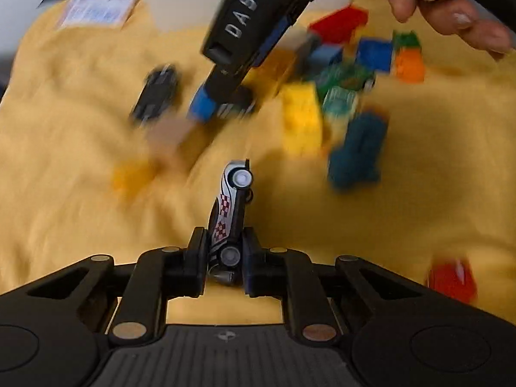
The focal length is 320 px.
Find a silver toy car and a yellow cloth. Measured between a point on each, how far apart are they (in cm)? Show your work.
Silver toy car: at (227, 214), depth ≈ 12.9 cm
Yellow cloth: at (476, 155), depth ≈ 16.9 cm
Offset across the image ≈ 17.2 cm
Depth offset = 16.9 − 12.9 = 4.0 cm
Straight-line distance = √(offset across the image² + depth offset²) = √(17.2² + 4.0²) = 17.7 cm
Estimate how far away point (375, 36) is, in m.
0.280
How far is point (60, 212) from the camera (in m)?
0.197
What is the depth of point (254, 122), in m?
0.228
